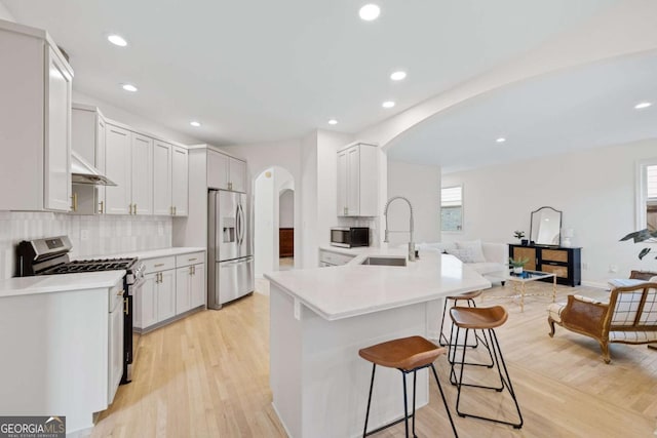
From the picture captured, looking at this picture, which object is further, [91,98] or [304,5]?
[91,98]

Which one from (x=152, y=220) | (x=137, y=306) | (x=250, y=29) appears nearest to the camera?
(x=250, y=29)

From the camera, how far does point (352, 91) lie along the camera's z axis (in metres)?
3.16

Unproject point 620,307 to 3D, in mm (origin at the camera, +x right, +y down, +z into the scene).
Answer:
(2699, 816, 2609)

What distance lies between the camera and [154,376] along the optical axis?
93.4 inches

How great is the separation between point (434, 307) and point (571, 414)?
1081 millimetres

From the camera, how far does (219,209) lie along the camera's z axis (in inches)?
164

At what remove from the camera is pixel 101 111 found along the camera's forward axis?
128 inches

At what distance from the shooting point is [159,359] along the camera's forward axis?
8.74ft

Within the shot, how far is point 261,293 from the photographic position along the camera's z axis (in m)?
5.00

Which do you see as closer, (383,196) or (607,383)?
(607,383)

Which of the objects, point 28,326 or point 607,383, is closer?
point 28,326

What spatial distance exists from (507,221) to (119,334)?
789cm

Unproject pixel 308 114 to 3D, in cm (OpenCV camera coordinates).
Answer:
(-27, -140, 379)

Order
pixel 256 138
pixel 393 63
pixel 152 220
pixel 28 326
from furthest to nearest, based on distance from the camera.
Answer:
pixel 256 138
pixel 152 220
pixel 393 63
pixel 28 326

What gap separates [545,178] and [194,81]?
283 inches

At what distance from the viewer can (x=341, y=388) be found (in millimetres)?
1635

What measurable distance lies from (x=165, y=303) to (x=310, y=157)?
113 inches

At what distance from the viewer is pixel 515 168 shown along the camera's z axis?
690 centimetres

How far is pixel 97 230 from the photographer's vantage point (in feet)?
10.7

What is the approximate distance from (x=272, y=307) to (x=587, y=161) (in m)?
7.02

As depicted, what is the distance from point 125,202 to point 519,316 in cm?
533

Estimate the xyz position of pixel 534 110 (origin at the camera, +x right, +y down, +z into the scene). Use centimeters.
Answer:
(271, -143, 371)
